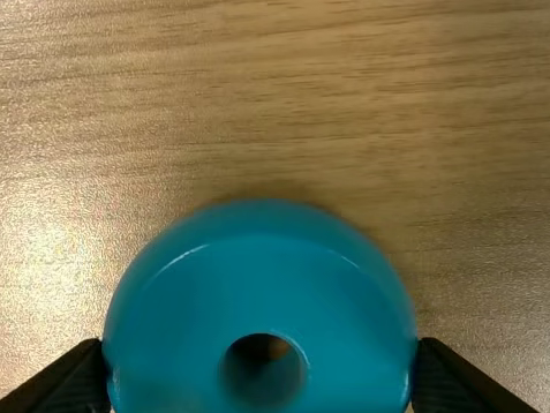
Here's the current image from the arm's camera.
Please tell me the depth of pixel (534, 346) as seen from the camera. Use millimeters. 109
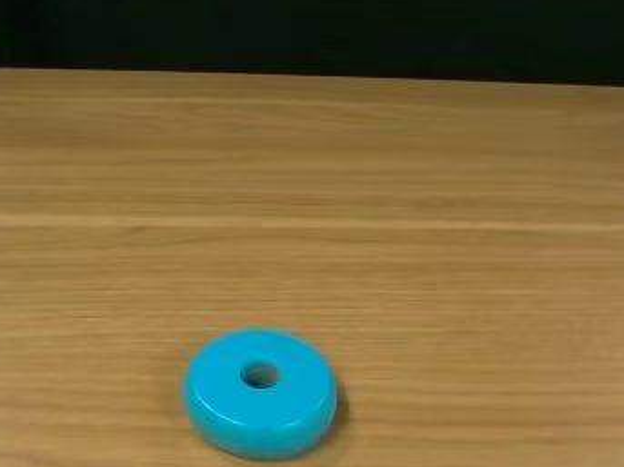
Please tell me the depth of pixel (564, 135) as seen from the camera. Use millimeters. 567
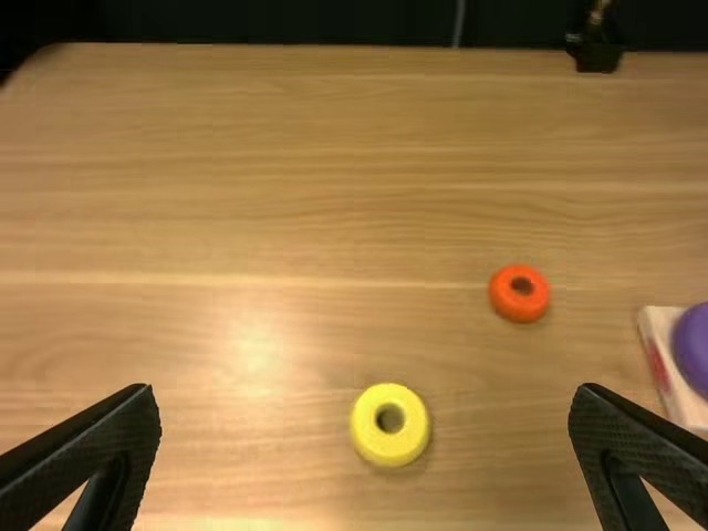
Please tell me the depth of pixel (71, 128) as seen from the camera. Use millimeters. 449
